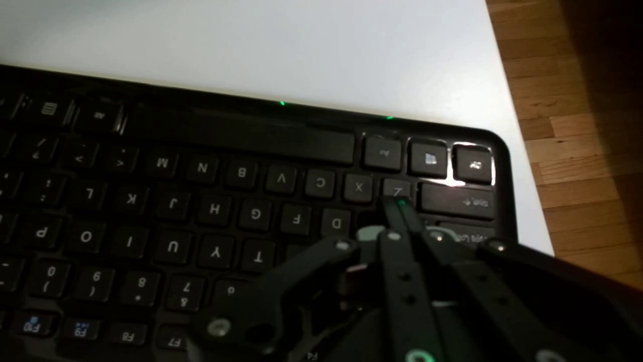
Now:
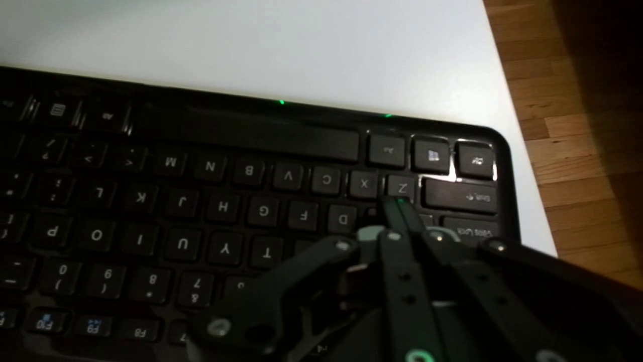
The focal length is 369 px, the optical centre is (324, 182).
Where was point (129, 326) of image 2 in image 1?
[118, 330]
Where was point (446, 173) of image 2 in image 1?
[443, 176]
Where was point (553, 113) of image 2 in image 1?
[558, 112]
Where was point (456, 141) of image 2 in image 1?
[454, 144]
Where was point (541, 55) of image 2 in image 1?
[548, 53]
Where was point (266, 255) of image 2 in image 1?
[257, 259]
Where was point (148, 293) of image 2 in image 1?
[137, 297]
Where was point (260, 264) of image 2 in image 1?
[251, 268]
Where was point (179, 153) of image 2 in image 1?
[171, 153]
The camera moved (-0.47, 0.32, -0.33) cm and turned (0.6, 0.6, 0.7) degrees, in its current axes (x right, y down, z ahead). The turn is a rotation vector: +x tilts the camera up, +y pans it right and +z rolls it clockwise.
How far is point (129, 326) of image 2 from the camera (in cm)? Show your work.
In image 1: (118, 330)
Lens distortion: small
Corrected for the turn = (118, 330) rotated by (-0.6, -0.6, -0.7) degrees = (114, 338)
Shift in x = 114 - 129 = -15 px
Pixels from centre = 114 - 324 = -210 px
Depth = (focal length × move right - pixels from centre × move ahead) / shift = (369 × (-0.47) - (-210) × (-0.33)) / (-15) = (-173.43 - 69.3) / (-15) = -242.73 / (-15) = 16.2 cm
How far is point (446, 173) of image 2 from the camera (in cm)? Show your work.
In image 1: (443, 176)
Lens distortion: small
Corrected for the turn = (443, 176) rotated by (-0.6, -0.6, -0.7) degrees = (439, 178)
Shift in x = 439 - 446 = -7 px, too small to triangulate
Depth by eye ≈ 18.8 cm
